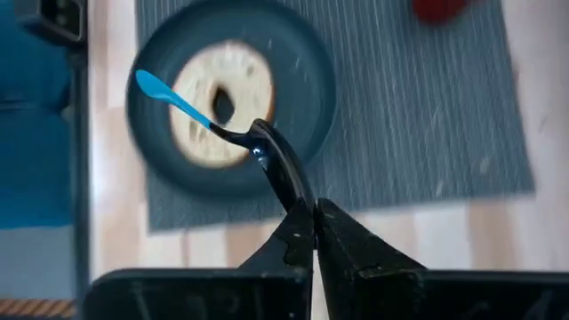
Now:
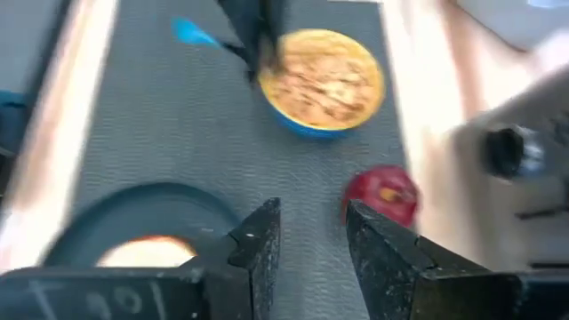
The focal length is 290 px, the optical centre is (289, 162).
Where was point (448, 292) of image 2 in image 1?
on the gripper
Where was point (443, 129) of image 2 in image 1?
out of view
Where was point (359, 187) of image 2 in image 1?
out of view
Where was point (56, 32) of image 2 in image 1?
out of view
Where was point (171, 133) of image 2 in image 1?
out of view
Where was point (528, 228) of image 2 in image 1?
out of view
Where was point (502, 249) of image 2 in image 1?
out of view
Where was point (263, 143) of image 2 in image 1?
out of view
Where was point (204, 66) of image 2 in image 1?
out of view
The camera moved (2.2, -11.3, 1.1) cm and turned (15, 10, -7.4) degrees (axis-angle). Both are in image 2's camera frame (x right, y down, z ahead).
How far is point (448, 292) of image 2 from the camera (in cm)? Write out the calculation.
Same point in image 1: it moves with the camera, so can't triangulate
Estimated depth ≈ 5.0 cm
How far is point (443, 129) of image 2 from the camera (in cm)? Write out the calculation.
Same point in image 1: out of view, so can't triangulate
Estimated depth ≈ 34.5 cm
